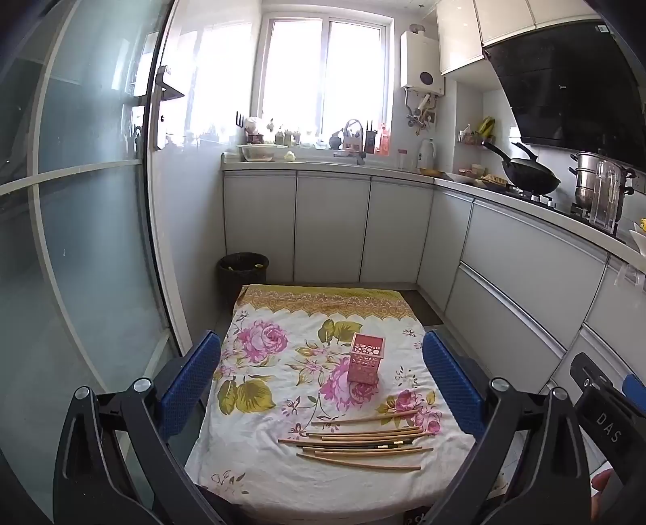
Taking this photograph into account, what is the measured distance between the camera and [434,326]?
1.293 m

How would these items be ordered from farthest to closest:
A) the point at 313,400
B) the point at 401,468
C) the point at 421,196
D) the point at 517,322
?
the point at 421,196 → the point at 517,322 → the point at 313,400 → the point at 401,468

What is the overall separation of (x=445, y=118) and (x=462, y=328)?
1520 millimetres

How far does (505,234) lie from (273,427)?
1.013m

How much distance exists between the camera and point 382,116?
1726 mm

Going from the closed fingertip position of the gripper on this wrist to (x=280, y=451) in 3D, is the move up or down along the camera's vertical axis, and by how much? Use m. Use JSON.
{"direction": "down", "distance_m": 0.319}

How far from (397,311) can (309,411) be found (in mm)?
503

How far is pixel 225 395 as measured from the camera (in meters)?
0.475

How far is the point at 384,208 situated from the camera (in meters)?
1.369

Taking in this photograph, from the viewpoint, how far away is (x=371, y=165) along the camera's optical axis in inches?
69.42

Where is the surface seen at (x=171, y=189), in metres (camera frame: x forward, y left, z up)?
(0.638, 0.467, 0.229)

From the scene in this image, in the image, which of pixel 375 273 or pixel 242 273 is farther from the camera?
pixel 375 273

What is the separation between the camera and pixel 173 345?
484mm

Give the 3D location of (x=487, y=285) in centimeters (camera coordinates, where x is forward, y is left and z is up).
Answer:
(90.7, -70.8, -9.1)

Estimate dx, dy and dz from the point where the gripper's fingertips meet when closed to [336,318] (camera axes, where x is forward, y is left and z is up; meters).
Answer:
(0.673, -0.044, -0.142)

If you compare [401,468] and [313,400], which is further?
[313,400]

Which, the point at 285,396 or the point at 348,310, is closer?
the point at 285,396

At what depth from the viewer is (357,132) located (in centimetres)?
166.9

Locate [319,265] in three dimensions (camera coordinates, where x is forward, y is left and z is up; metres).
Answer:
(1.474, 0.024, -0.009)

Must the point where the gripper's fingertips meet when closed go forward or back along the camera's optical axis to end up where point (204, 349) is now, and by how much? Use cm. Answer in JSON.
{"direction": "back", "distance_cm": 3.4}

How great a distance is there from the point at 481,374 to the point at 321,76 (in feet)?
7.099

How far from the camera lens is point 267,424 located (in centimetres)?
42.4

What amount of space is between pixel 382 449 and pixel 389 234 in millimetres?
1221

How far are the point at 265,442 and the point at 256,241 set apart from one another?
1128 millimetres

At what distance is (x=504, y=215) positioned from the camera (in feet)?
2.607

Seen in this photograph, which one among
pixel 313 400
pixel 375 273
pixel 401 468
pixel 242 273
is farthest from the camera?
pixel 375 273

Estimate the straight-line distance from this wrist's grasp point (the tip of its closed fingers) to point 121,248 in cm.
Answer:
38.8
